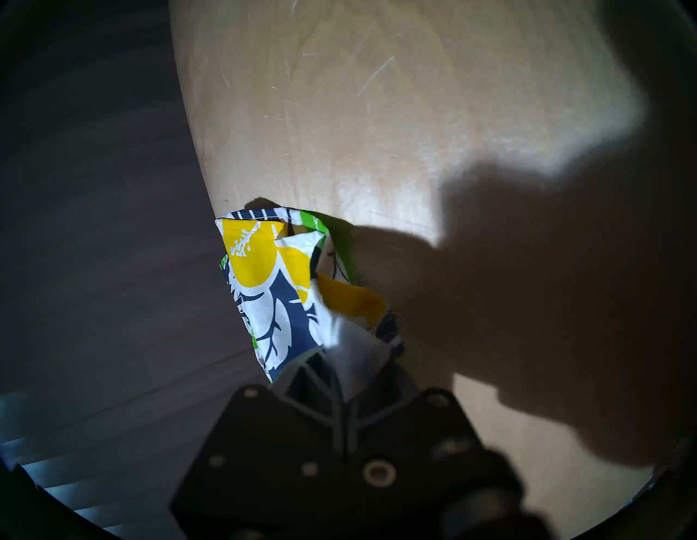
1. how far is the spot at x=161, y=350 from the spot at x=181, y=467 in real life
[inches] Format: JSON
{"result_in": 25.6}
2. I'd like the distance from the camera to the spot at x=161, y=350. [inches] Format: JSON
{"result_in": 37.9}
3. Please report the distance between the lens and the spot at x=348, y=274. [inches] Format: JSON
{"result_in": 5.5}
